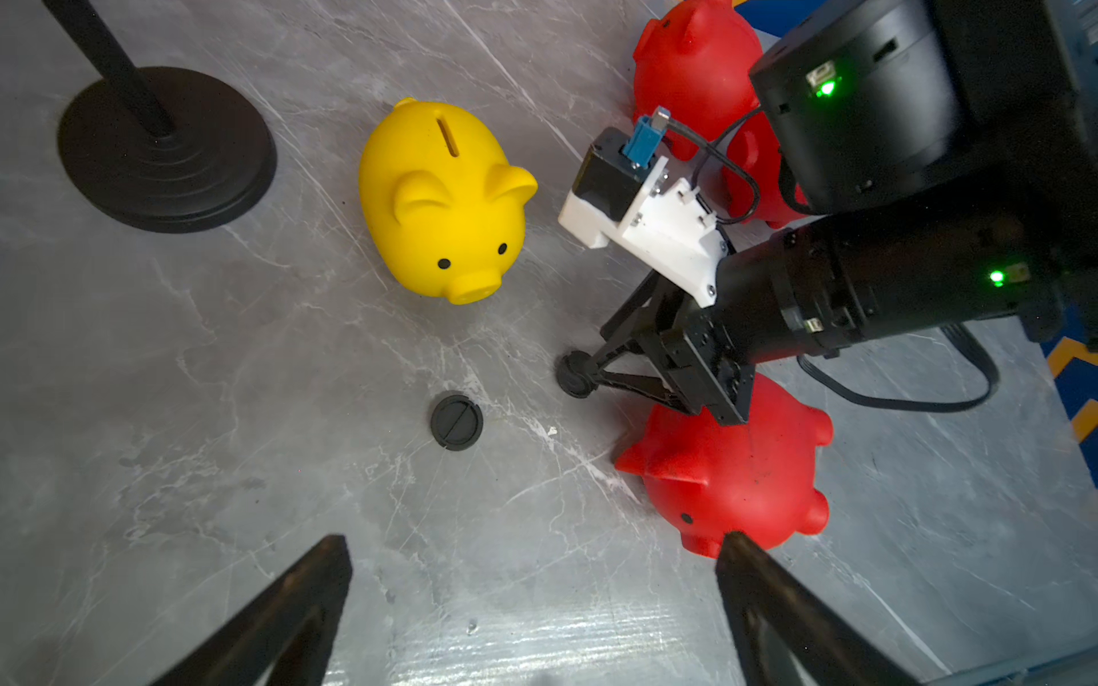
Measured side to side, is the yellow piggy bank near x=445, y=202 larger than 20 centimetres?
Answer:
No.
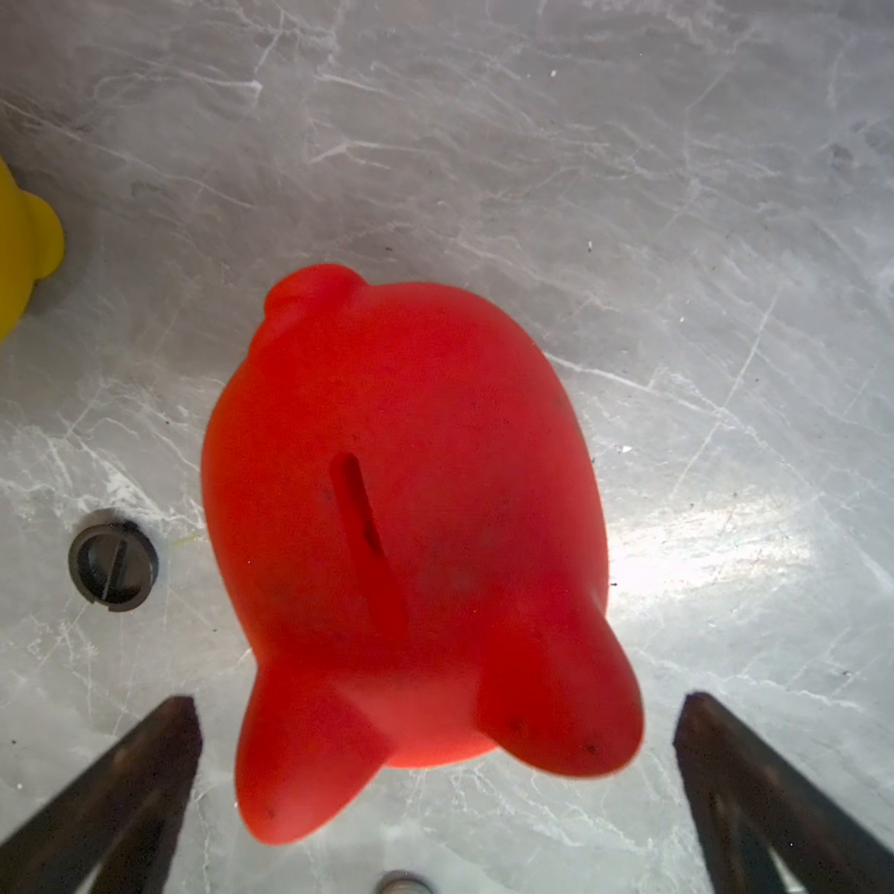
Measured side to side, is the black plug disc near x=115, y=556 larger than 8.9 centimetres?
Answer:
No.
